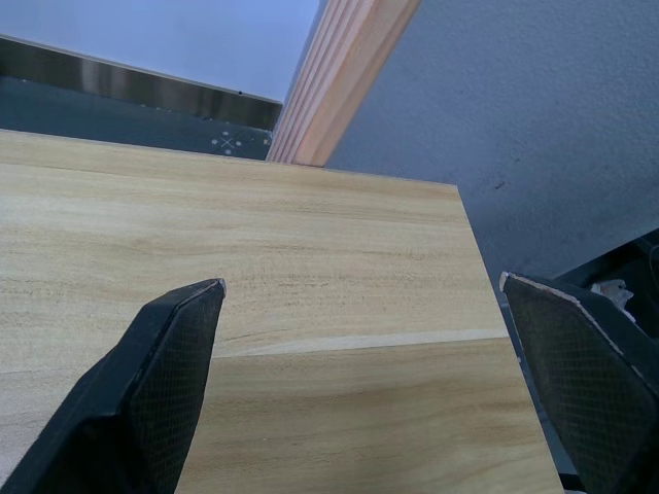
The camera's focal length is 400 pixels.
Q1. I'm trying to tell which is farther from the camera, the spot at (189, 356) or the spot at (59, 238).
A1. spot at (59, 238)

Q2. What's the range from the camera to the spot at (341, 394)? Report lengths in inches. Just the number.
A2. 6.5

Q3. Of the spot at (644, 438) and the spot at (388, 392), which is a longer way from the camera?
A3. spot at (388, 392)

Q4. Out of the spot at (646, 62) and the spot at (312, 117), which is closer in?
A4. spot at (312, 117)

Q5. I need the actual distance from the spot at (646, 62) to the spot at (388, 392), not the on-screen one. Report lengths in inches. Just the number.
A5. 20.6

